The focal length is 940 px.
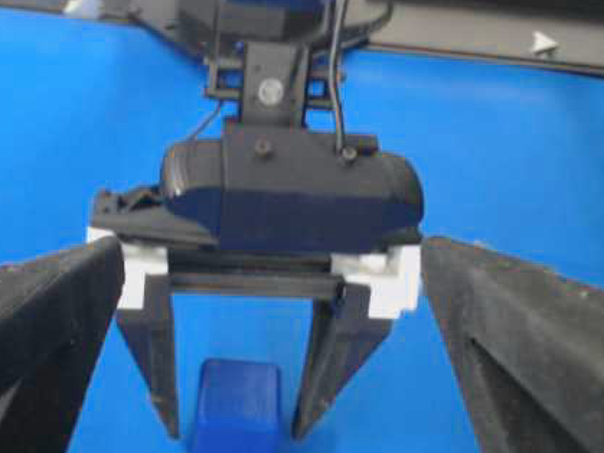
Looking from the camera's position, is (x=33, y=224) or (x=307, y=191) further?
(x=33, y=224)

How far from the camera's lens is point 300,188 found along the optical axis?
0.314 metres

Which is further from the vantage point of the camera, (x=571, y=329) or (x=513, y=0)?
(x=513, y=0)

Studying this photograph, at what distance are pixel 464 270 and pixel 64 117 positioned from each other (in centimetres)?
56.0

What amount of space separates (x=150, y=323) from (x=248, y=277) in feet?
0.136

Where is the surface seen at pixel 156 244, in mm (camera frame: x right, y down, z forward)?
(-54, 7, 344)

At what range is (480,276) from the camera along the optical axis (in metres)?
0.134

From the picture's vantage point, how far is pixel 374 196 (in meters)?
0.317

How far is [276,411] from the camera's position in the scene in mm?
433

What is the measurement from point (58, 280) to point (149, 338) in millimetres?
235

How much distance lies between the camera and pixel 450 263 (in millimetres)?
147

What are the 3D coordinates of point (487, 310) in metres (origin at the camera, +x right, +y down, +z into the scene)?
(0.026, 0.012, 0.130)

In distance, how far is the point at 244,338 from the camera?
51.6cm

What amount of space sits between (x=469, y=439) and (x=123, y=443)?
0.572ft

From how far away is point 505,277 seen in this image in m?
0.130

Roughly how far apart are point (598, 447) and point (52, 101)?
618 millimetres

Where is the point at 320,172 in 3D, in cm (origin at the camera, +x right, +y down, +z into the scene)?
(0.6, -1.9, 32.2)

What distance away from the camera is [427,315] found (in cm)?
55.3

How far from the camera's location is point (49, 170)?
0.608 metres

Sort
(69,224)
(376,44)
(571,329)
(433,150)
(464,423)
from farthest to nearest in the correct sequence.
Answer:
(376,44) > (433,150) > (69,224) > (464,423) > (571,329)

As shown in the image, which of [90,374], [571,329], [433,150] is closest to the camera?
[571,329]

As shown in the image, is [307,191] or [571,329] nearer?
[571,329]
